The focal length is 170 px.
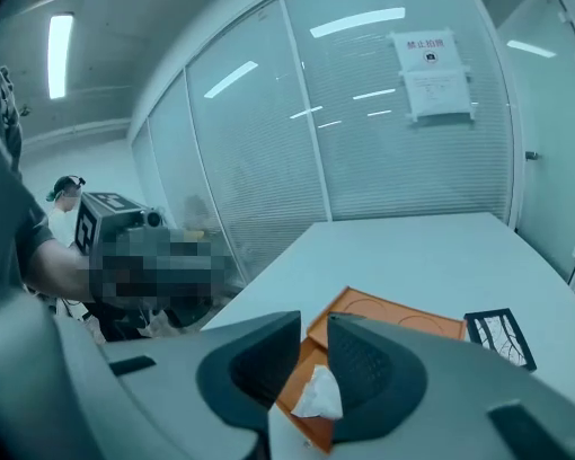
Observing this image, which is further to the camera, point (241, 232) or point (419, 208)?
point (241, 232)

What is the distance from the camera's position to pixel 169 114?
1485 mm

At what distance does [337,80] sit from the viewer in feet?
2.319

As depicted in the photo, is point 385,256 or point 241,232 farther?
point 241,232

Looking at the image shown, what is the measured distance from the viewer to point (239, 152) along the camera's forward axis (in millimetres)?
1206

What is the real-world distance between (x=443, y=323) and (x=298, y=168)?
1016 millimetres

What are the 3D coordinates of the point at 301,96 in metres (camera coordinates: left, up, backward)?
(-0.060, 0.772, -0.831)

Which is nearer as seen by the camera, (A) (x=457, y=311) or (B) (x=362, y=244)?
(A) (x=457, y=311)

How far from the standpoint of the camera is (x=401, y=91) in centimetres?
57.7

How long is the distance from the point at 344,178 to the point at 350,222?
259 mm

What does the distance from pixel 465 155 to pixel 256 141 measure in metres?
1.249

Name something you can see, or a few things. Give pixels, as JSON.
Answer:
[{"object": "paper", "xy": [318, 395]}]

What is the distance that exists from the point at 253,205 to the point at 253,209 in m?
0.029

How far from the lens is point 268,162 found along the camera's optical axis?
3.664 feet

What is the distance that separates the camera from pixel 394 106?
0.630 metres

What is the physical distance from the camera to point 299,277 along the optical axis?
0.580 meters

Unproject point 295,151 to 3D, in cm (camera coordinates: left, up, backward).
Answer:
(-4.4, 48.1, -98.9)

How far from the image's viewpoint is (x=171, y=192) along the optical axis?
1.982 meters
